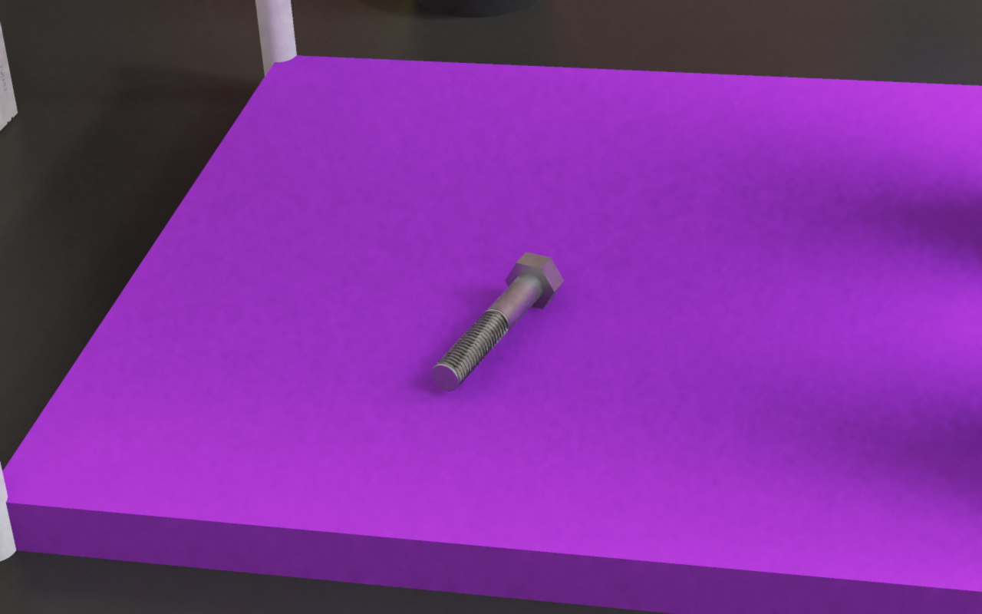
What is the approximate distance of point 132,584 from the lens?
19.32 inches

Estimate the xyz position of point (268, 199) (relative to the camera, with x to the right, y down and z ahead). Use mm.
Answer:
(-64, -31, 613)

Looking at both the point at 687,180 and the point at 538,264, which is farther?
the point at 687,180

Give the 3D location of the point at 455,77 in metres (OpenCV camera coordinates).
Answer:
(-0.011, -0.072, 0.673)

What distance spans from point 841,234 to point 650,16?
18.3 cm

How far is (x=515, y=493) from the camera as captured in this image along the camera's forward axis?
1.603ft

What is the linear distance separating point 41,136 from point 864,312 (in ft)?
0.931

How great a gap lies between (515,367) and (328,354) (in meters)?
0.048

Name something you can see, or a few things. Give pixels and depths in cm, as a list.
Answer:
- bolt (501,316): 53.6 cm

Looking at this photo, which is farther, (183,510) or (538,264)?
(538,264)

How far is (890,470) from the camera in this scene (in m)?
0.488

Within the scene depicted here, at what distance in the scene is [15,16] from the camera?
0.767 metres

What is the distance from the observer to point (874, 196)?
1.952ft

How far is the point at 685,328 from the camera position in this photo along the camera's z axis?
1.783ft

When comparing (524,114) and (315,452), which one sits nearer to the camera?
(315,452)

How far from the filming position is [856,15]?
72.9 centimetres

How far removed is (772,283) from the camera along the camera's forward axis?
559 mm

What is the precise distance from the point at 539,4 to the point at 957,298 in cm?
25.0
